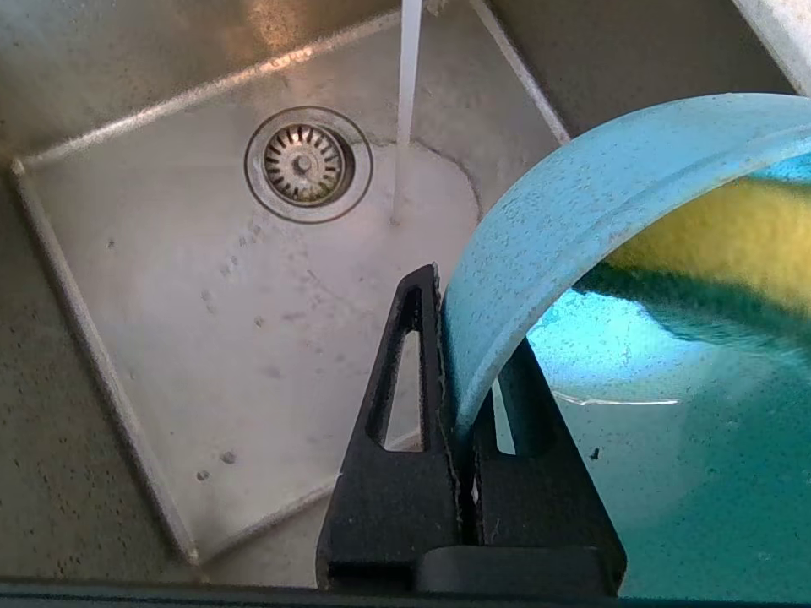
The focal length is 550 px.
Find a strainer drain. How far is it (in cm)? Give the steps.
Position in the image: (307, 153)
Endpoints: (245, 164), (371, 164)
Apparent size = 371 - 245 = 126 px
Physical size ~ 11.7 cm
Distance from the camera = focal length * physical size / apparent size = 550 * 11.7 / 126 = 51.1 cm
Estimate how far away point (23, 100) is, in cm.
43.6
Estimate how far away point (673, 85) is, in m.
0.386
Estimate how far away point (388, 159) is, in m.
0.518
